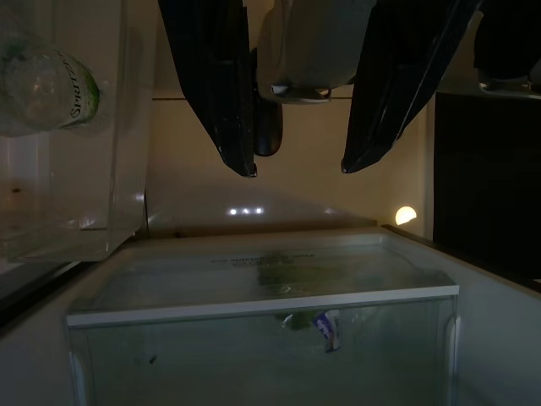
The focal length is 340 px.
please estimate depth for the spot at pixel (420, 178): The camera is separated from the spot at pixel (420, 178) by 714 mm.
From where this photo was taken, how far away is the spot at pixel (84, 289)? Along the camera's viewing axis, the spot at pixel (84, 289) is 406 mm out.
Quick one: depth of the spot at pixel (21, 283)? The distance between the lens and the spot at pixel (21, 283) is 286 mm.
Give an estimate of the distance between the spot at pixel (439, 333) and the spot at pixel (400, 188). The spot at pixel (439, 333) and the spot at pixel (400, 188) are 356 mm apart.
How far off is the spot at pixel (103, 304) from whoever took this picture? Measured from the camera, the spot at pixel (103, 304) is 383 mm away.
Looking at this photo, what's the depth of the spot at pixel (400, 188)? In camera coordinates, the spot at pixel (400, 188) has a depth of 713 mm.
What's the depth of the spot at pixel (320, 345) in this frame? Judging by eye, the spot at pixel (320, 345) is 518 mm from the camera.
